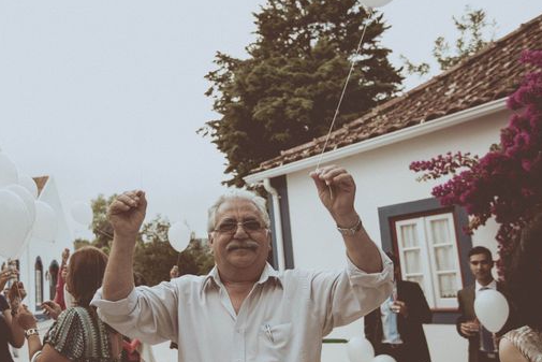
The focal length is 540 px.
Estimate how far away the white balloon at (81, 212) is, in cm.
697.3
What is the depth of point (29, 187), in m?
5.566
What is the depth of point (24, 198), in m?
4.709
